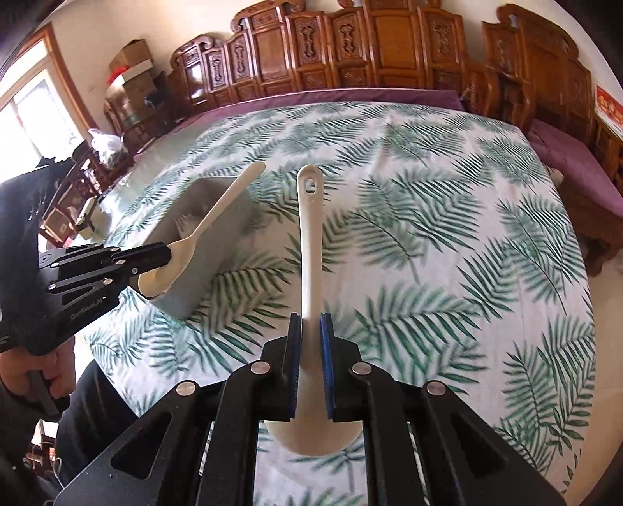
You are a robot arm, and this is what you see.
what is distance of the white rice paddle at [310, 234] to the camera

Roughly 0.136 m from the viewpoint.

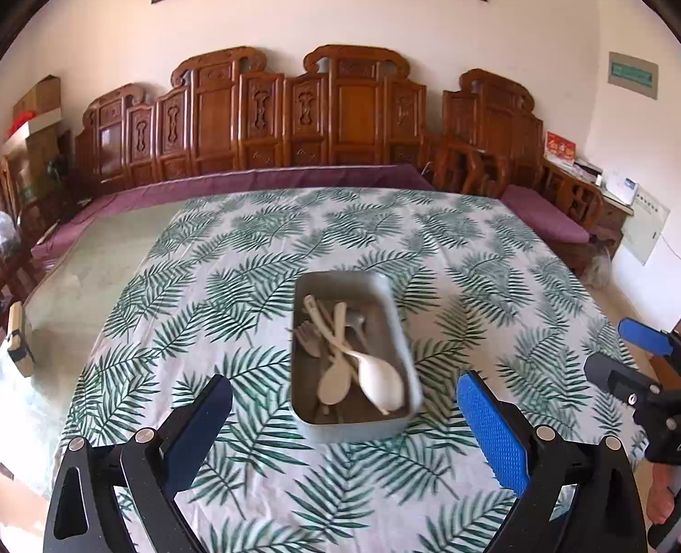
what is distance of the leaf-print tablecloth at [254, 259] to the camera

Roughly 0.484 m from the viewpoint.

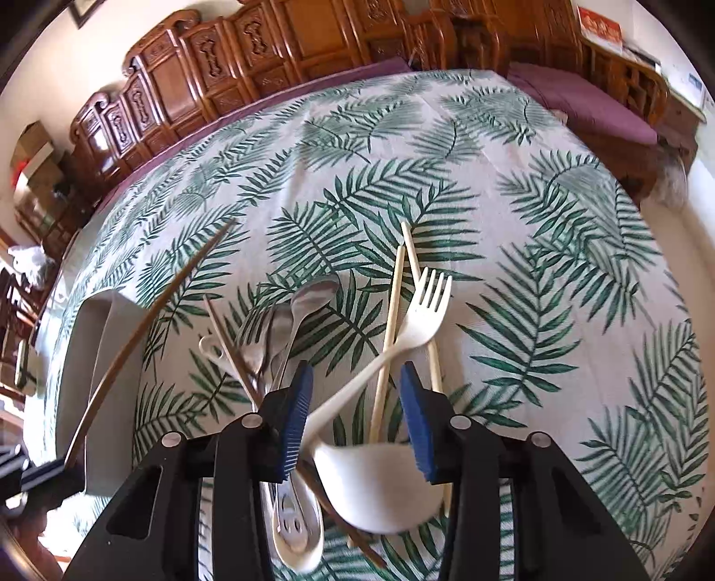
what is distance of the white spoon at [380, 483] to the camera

Roughly 0.103 m from the viewpoint.

